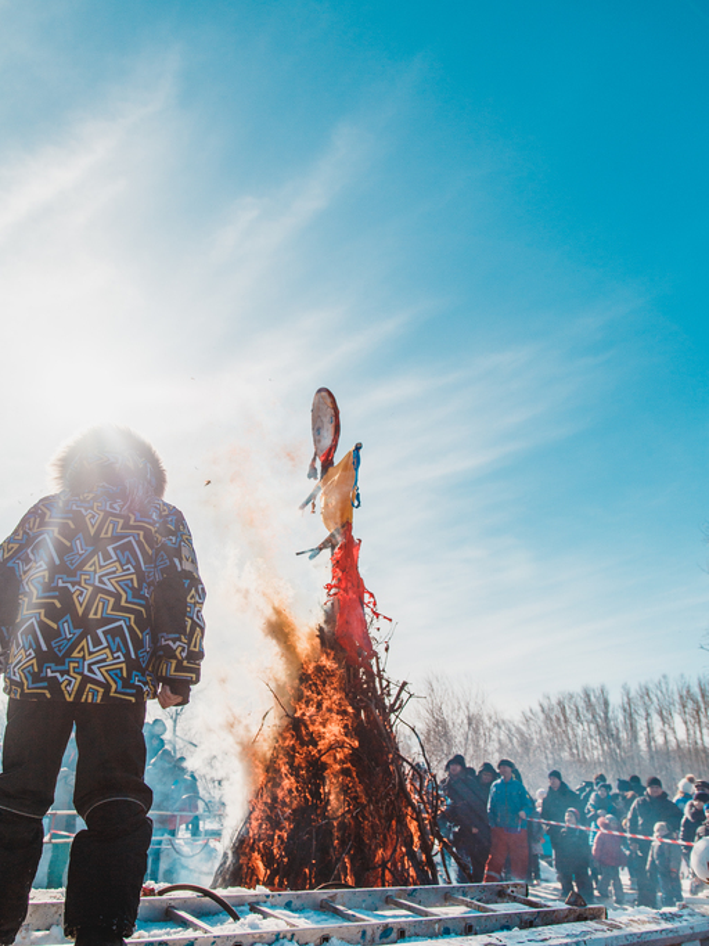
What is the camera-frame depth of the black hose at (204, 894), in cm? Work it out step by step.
Edge pixels: (156, 891), (240, 917)
Real size across the view ~ 39.4 cm
Size in pixels = sqrt((240 - 156)**2 + (917 - 891)**2) = 88 px
Focal length ~ 660 px
Distance = focal length * real size / size in pixels = 660 * 39.4 / 88 = 295.5 cm
